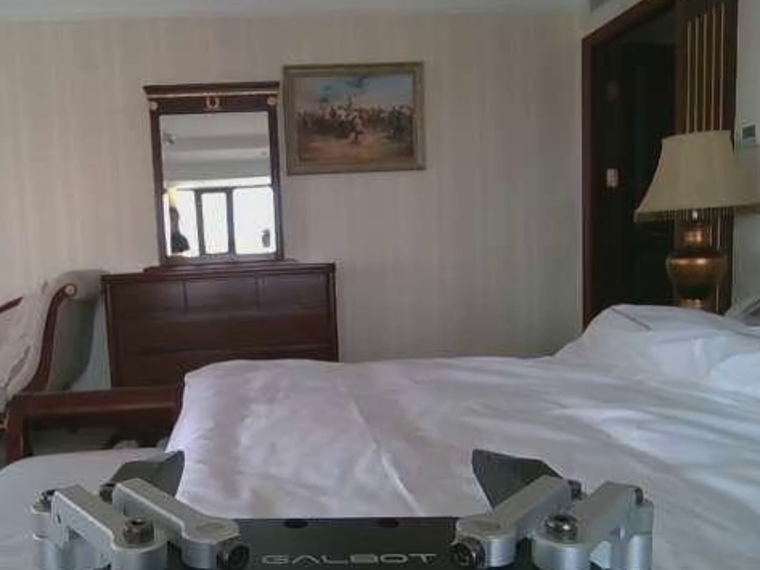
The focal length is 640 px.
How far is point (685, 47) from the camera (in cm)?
279.7
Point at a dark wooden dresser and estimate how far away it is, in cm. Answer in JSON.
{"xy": [175, 318], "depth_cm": 317.4}
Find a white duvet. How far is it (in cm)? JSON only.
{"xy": [286, 437], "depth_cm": 105.2}
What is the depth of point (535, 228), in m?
3.764
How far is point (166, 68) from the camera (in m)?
3.504
